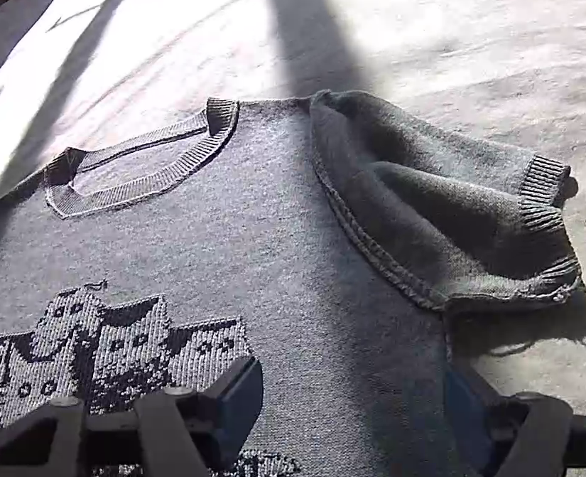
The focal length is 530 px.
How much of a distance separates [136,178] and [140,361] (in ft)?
0.56

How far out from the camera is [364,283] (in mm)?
252

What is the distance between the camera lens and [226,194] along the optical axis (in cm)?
33.9

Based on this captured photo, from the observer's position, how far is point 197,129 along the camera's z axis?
0.41 m

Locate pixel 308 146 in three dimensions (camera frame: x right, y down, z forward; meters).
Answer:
(0.010, -0.060, 0.342)

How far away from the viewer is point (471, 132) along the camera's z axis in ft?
0.98

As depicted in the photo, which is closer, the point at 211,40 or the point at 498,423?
the point at 498,423

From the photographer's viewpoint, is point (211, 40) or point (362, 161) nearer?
point (362, 161)

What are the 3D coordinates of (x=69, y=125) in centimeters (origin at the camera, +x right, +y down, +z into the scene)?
(-24.5, -12.1, 52.9)

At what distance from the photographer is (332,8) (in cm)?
49.1

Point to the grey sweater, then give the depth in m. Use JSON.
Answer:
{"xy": [216, 230], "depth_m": 0.316}

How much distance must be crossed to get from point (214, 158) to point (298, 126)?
0.213 ft

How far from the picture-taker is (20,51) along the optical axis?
0.92 metres

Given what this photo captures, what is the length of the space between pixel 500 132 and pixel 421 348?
5.86 inches

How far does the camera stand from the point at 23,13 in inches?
48.05

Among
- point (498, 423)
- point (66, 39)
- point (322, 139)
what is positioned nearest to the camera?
point (498, 423)

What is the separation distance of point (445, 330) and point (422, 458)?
0.06 metres

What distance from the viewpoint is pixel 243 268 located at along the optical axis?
0.937ft
